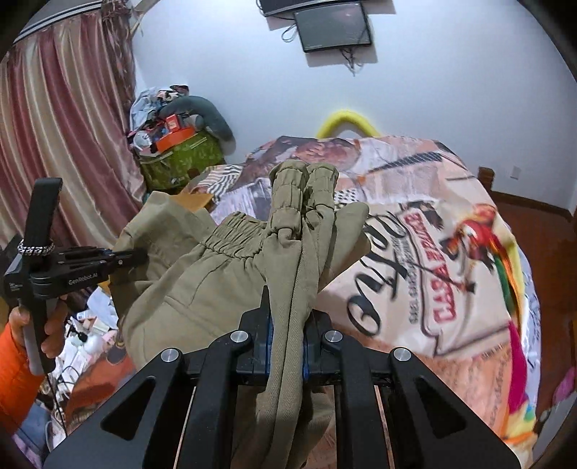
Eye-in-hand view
closer to camera: the busy printed blanket at (414, 252) or pixel (109, 169)?
Options: pixel (109, 169) | the busy printed blanket at (414, 252)
the busy printed blanket at (414, 252)

Which of the two, pixel (333, 148) or pixel (292, 61), is further from the camera?
Options: pixel (292, 61) | pixel (333, 148)
pixel (292, 61)

Pixel (295, 390) — depth?
Options: 2.1 cm | 1.1 cm | 7.0 cm | 3.8 cm
7.0 cm

So which is further, pixel (360, 62) or pixel (260, 407)?
Options: pixel (360, 62) | pixel (260, 407)
pixel (360, 62)

